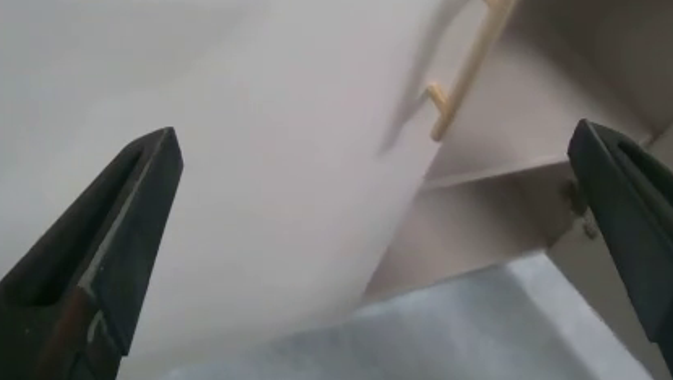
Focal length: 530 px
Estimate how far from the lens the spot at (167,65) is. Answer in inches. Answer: I'd say 10.6 in.
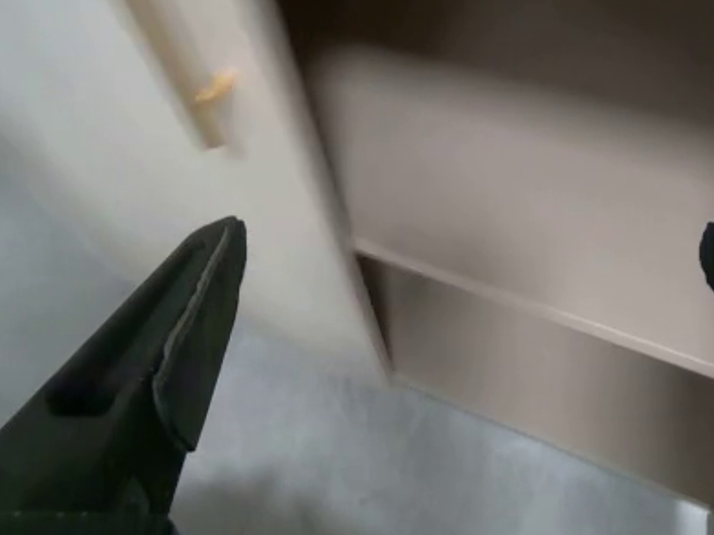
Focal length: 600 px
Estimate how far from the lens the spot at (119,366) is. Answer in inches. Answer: I'd say 3.6 in.
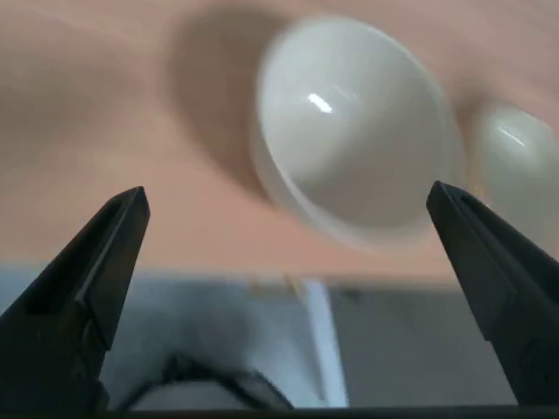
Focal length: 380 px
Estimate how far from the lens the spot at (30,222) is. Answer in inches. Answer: I'd say 6.9 in.
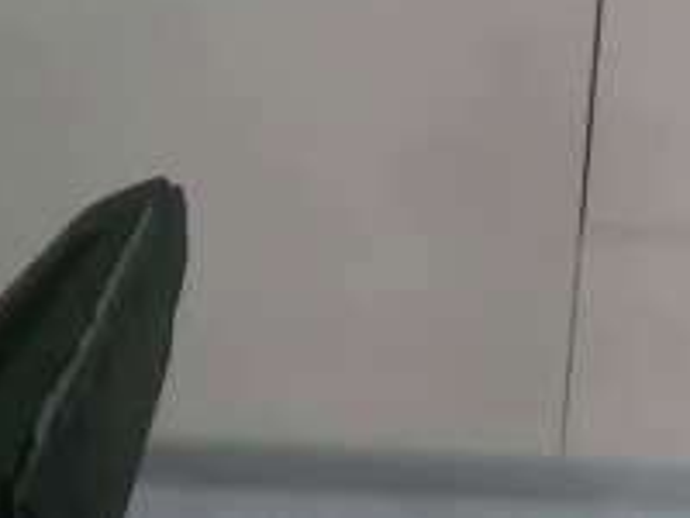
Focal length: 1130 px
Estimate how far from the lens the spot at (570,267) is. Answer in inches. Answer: I'd say 29.9 in.
